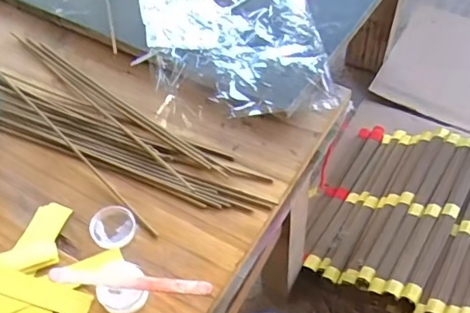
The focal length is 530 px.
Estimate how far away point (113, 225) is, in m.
0.44
